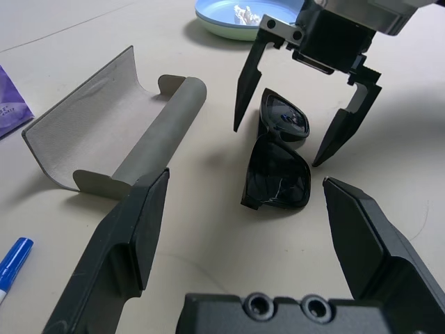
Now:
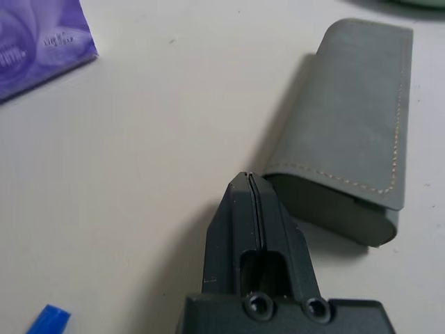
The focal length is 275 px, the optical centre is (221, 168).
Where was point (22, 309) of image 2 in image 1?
[4, 250]
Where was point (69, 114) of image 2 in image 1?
[19, 153]
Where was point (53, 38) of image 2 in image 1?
[0, 110]
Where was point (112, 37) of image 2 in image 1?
[42, 103]
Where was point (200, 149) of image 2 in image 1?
[105, 154]
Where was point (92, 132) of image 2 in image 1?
[35, 160]
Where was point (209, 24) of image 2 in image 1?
hidden
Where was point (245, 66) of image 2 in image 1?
[134, 102]
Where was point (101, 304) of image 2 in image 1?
[50, 237]
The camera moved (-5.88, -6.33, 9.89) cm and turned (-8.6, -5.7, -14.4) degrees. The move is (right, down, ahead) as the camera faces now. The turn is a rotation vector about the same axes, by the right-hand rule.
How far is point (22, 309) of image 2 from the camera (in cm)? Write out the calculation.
Same point in image 1: (4, 250)
Lens distortion: small
Without the rotation = (4, 250) rotated by (8.6, 5.7, 14.4) degrees = (41, 155)
Shift in y = 155 - 309 = -154 px
Pixels from centre = 155 - 168 = -13 px
Depth = (focal length · move down - pixels from centre · move ahead) / shift = (275 · (-6.33) - (-13) · 9.89) / (-154) = (-1740.75 - (-128.57)) / (-154) = -1612.18 / (-154) = 10.5 cm
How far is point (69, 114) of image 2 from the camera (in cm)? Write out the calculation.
Same point in image 1: (19, 153)
Lens distortion: small
Without the rotation = (19, 153) rotated by (8.6, 5.7, 14.4) degrees = (67, 68)
Shift in y = 68 - 114 = -46 px
Pixels from centre = 68 - 168 = -100 px
Depth = (focal length · move down - pixels from centre · move ahead) / shift = (275 · (-6.33) - (-100) · 9.89) / (-46) = (-1740.75 - (-989)) / (-46) = -751.75 / (-46) = 16.3 cm
